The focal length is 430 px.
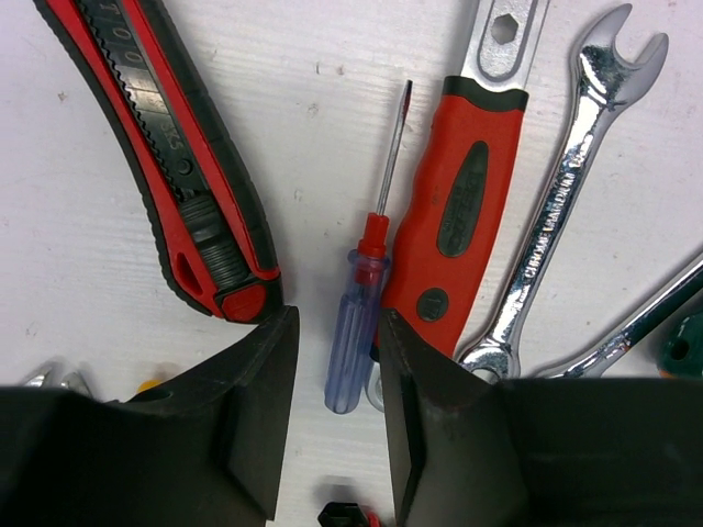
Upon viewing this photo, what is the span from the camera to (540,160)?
16.1 cm

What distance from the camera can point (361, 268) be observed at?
0.520 feet

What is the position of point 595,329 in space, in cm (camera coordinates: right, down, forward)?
(10.5, 2.6, 18.5)

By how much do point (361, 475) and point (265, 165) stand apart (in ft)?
0.48

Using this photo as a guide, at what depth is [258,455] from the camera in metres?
0.09

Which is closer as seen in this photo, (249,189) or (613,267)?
(249,189)

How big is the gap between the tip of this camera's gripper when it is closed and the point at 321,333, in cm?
3.0

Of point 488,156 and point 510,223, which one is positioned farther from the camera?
point 510,223

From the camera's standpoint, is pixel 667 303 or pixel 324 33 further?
pixel 667 303

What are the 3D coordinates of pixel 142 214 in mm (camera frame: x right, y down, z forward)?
(-79, -20, 158)

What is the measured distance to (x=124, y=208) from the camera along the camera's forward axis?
0.16 meters

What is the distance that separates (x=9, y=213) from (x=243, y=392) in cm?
13.9

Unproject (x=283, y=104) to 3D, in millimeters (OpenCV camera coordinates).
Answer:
(-25, -57, 150)

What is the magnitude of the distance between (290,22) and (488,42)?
2.57 inches

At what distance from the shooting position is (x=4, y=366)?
0.569 ft

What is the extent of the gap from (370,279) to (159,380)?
0.327 feet

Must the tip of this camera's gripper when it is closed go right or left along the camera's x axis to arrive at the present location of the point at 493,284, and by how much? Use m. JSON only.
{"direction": "right", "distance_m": 0.063}

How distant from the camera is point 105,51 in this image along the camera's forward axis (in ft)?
0.42

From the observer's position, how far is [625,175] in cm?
16.4

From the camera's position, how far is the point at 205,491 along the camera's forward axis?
0.06 meters

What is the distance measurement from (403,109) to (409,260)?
0.05 metres

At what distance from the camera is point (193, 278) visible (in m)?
0.15

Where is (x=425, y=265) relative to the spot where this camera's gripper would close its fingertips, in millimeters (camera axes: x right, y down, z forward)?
(32, -18, 6)

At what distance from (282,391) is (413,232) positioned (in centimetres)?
7.1

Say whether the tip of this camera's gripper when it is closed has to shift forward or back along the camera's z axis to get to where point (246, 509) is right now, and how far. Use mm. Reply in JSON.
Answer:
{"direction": "back", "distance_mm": 67}
